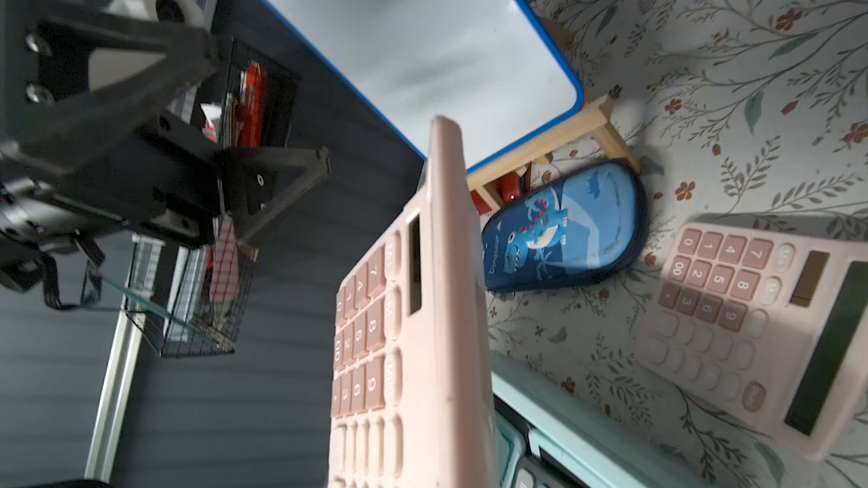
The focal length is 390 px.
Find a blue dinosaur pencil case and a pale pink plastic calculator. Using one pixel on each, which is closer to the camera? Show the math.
Blue dinosaur pencil case: pixel (568, 234), depth ≈ 38.9 cm
Pale pink plastic calculator: pixel (765, 326), depth ≈ 26.0 cm
Comparison: 26.0 < 38.9
Answer: pale pink plastic calculator
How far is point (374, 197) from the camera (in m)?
0.717
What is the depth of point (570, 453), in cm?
21.6
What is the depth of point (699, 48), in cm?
34.8
